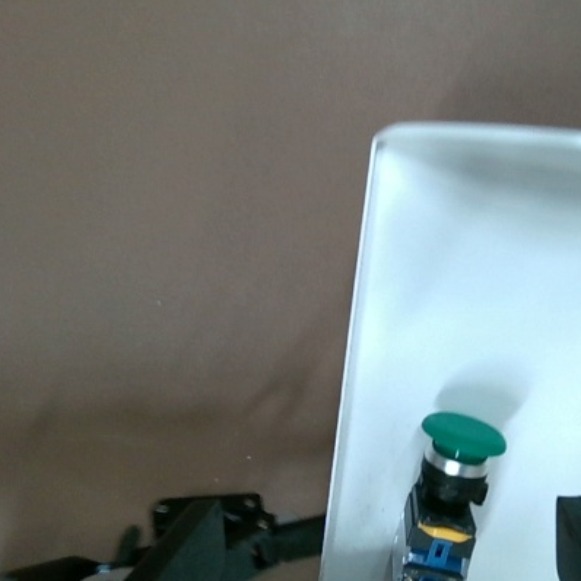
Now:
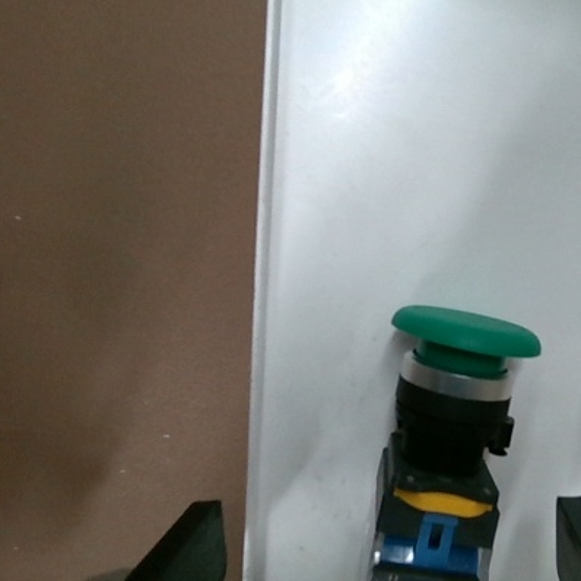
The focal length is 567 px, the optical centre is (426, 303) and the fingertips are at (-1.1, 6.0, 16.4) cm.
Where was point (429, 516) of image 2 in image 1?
[436, 539]
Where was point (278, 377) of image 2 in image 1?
[349, 448]
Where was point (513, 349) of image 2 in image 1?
[492, 447]
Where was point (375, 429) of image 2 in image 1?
[405, 480]
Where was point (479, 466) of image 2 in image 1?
[466, 512]
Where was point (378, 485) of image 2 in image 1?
[406, 516]
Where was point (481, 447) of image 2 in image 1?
[468, 501]
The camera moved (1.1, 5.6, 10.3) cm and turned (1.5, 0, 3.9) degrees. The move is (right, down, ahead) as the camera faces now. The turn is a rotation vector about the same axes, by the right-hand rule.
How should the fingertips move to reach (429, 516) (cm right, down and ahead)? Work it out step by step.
In image 1: (436, 539)
Lens distortion: small, but there's too little parallax to triangulate reliably
Depth ≈ 14.0 cm
Right of the camera = (x - centre x) × depth / focal length = (429 - 426) × 14.0 / 567 = 0.1 cm
Down from the camera = (y - centre y) × depth / focal length = (516 - 303) × 14.0 / 567 = 5.3 cm
Offset = (right, down, depth) - fingertips = (0.1, 5.3, 14.0) - (-1.1, 6.0, 16.4) = (1.2, -0.7, -2.4) cm
Is that point where the fingertips would close? yes
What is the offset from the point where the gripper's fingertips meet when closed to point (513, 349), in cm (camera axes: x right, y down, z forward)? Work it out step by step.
In image 1: (492, 447)
Lens distortion: small
With the camera's turn undone = (492, 447) rotated by (-1.5, 0, -3.9) degrees = (503, 458)
Disparity in y = 458 - 349 = 109 px
Pixels from centre = 458 - 303 = 155 px
Depth = (focal length × move down - pixels from centre × move ahead) / disparity = (567 × 5.6 - 155 × 10.3) / 109 = (3175.2 - 1596.5) / 109 = 1578.7 / 109 = 14.5 cm
Right of the camera = (x - centre x) × depth / focal length = (513 - 426) × 14.5 / 567 = 2.2 cm
Down from the camera = (y - centre y) × depth / focal length = (349 - 303) × 14.5 / 567 = 1.2 cm
Offset = (right, down, depth) - fingertips = (2.2, 1.2, 14.5) - (-1.1, 6.0, 16.4) = (3.3, -4.8, -1.9) cm
Is that point where the fingertips would close? no
